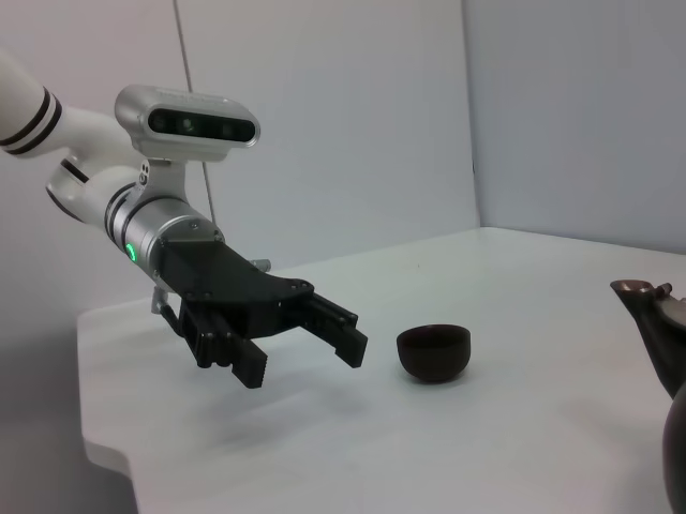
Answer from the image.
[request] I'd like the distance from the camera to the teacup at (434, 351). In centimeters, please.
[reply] Around 43.5 cm
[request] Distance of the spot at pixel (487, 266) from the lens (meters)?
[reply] Around 0.767 m
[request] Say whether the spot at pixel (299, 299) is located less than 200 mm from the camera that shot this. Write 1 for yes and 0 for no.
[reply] 0
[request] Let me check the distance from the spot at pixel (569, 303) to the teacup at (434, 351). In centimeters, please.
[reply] Around 21.1 cm
